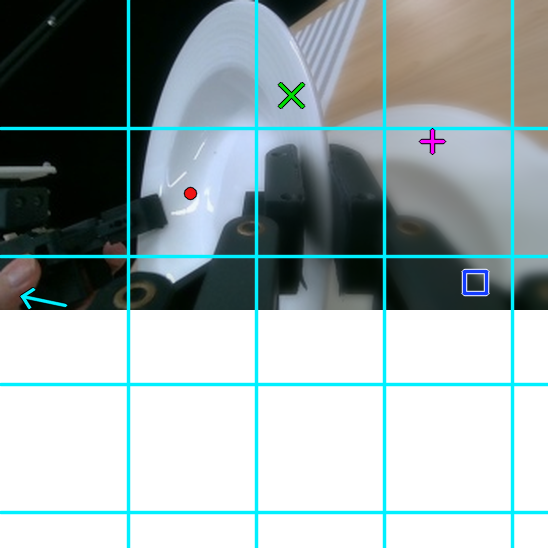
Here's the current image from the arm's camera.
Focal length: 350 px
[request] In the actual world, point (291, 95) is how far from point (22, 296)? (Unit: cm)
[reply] 20.6 centimeters.
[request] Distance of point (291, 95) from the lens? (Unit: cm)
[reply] 12.3 centimeters.
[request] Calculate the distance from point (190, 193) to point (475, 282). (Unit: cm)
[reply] 20.2 centimeters.
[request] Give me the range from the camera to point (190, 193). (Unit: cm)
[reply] 23.6 centimeters.
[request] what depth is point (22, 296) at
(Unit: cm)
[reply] 20.7 centimeters.
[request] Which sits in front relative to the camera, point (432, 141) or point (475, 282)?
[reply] Point (475, 282).
